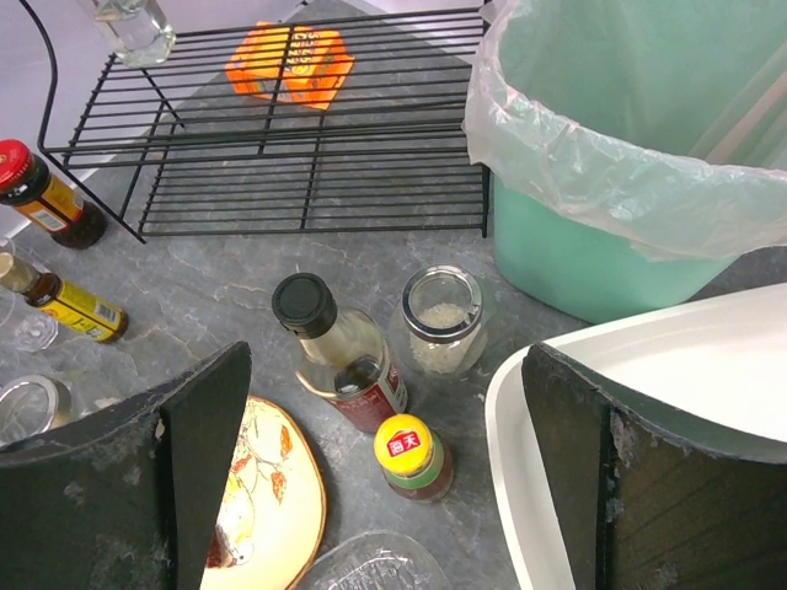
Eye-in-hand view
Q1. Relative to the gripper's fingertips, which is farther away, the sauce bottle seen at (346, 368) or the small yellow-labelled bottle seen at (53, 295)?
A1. small yellow-labelled bottle

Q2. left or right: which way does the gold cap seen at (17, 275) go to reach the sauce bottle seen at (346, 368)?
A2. right

